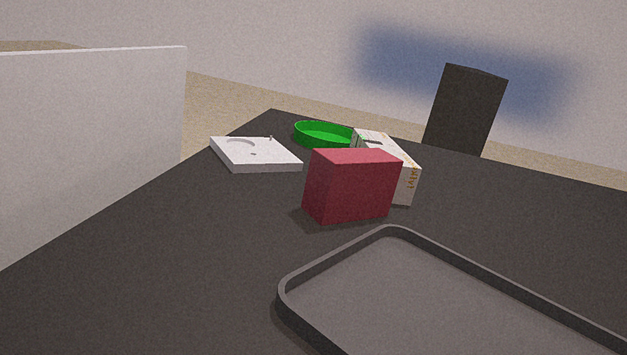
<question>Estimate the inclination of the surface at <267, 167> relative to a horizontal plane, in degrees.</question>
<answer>approx. 89°</answer>
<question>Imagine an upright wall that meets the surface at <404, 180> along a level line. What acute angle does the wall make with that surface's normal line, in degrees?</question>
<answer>approx. 90°</answer>
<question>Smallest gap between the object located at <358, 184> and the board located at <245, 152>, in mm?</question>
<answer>approx. 114 mm</answer>
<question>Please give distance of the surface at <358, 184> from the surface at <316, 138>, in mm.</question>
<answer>approx. 282 mm</answer>
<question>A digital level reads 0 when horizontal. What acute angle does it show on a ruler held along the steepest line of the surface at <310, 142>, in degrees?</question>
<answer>approx. 85°</answer>
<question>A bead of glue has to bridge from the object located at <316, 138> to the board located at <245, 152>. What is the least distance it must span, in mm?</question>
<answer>approx. 66 mm</answer>
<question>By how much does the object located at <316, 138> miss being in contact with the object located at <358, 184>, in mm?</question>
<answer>approx. 195 mm</answer>
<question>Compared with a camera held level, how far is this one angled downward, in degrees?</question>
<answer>approx. 22°</answer>
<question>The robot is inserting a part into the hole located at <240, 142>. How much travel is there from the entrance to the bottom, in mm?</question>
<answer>approx. 6 mm</answer>
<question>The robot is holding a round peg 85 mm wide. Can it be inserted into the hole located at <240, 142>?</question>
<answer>no</answer>
